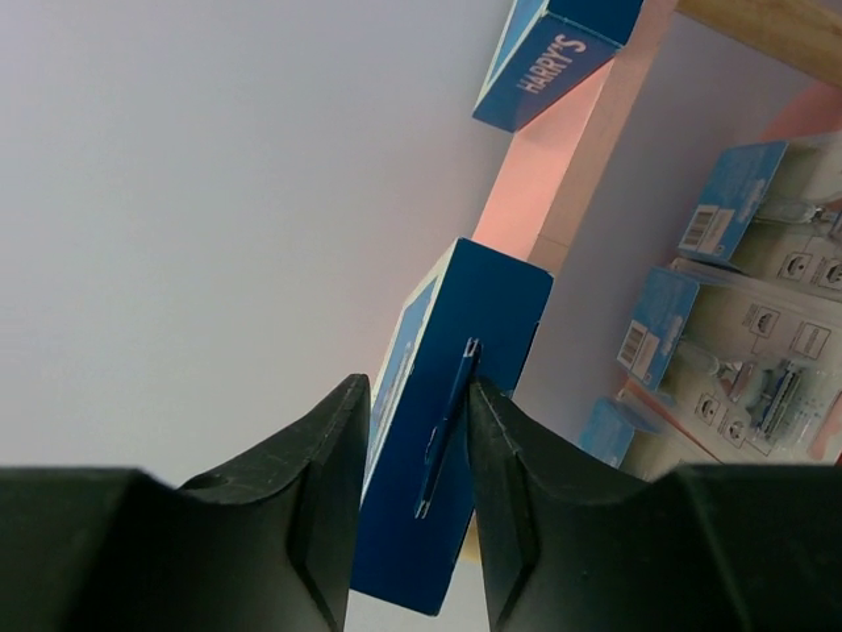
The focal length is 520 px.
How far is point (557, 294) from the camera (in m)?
0.41
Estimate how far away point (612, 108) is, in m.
0.21
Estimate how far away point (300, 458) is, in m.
0.09
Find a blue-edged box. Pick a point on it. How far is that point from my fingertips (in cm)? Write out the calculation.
Where the fingertips would meet: at (408, 379), depth ≈ 14.9 cm
Blue-edged box: at (480, 295), depth ≈ 14.7 cm
Ahead = object depth - fingertip depth = 14.7 - 14.9 = -0.2 cm
Right of the fingertips ≈ 2.1 cm
Down from the fingertips ≈ -2.4 cm
Total distance = √(ahead² + right² + down²) = √((-0.2)² + 2.1² + (-2.4)²) = 3.2 cm
